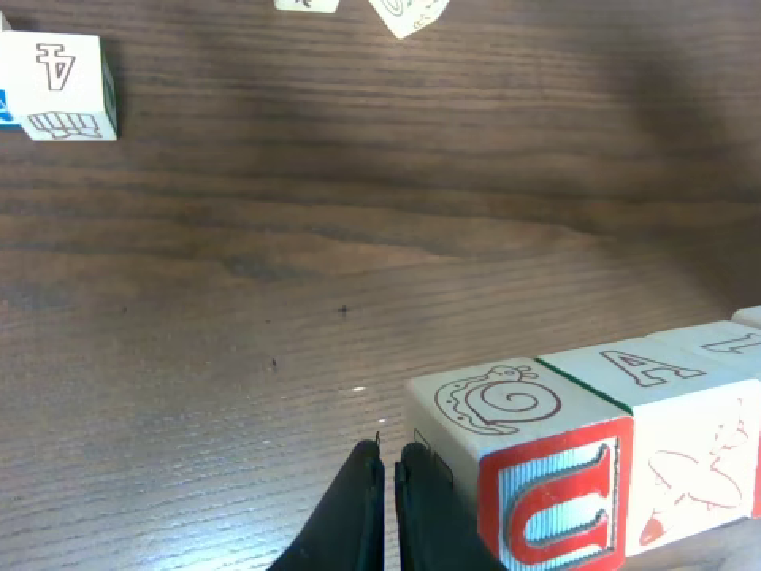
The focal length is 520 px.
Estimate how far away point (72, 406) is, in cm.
19.1
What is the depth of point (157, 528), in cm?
19.5
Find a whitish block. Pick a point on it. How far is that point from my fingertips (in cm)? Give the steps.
Where the fingertips would meet: at (387, 468), depth ≈ 9.5 cm
Whitish block: at (62, 100), depth ≈ 17.8 cm
Forward = object depth − fingertip depth = 17.8 − 9.5 = 8.3 cm
Right of the fingertips ≈ -11.5 cm
Down from the fingertips ≈ -9.9 cm
Distance = √(forward² + right² + down²) = √(8.3² + (-11.5)² + (-9.9)²) = 17.3 cm
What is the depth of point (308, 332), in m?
0.224
